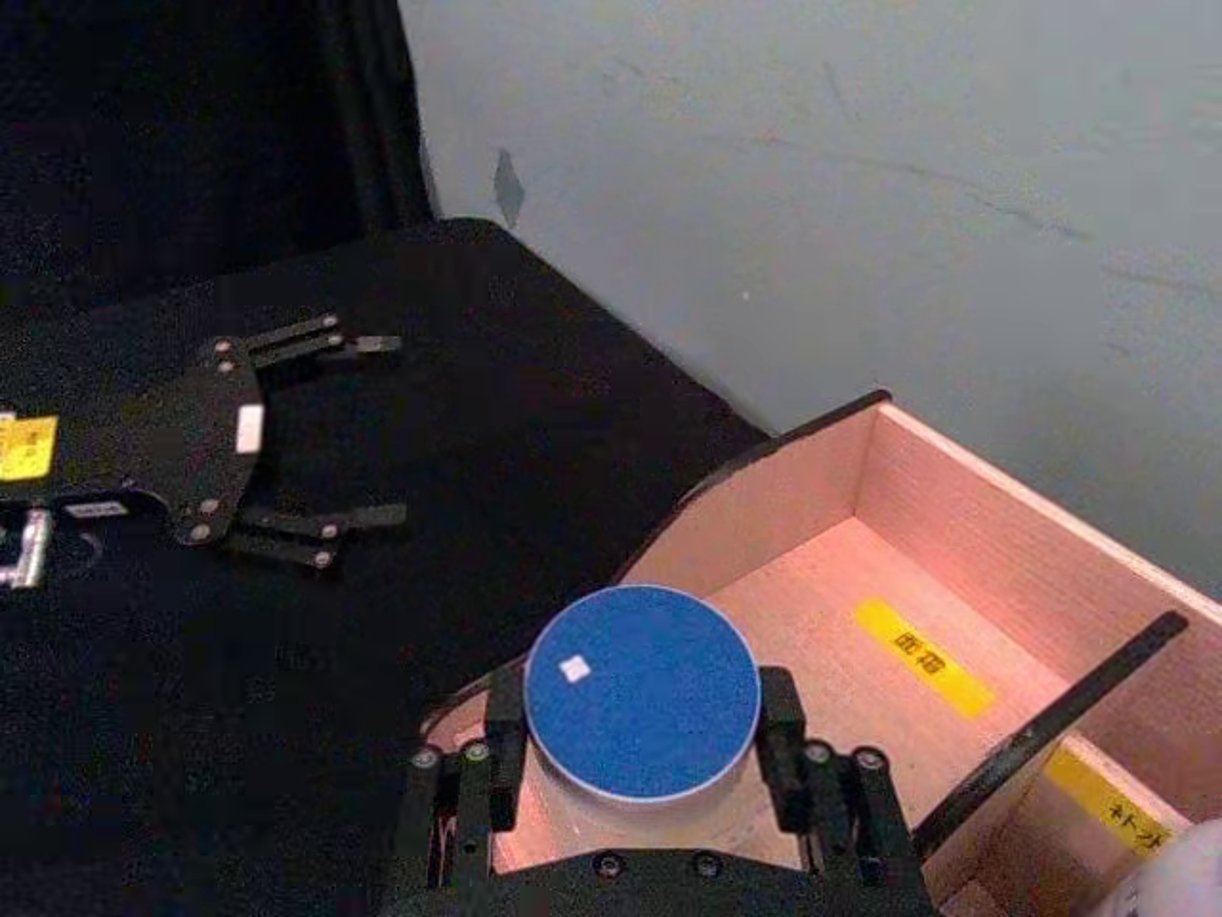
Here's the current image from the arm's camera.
- What's the grasp width for the lid in centimetres? Round it. Write numbers in words.
- five centimetres
- Tell me the distance between the camera and the lid. (in centimetres) Round it. Write numbers in words.
- fifteen centimetres
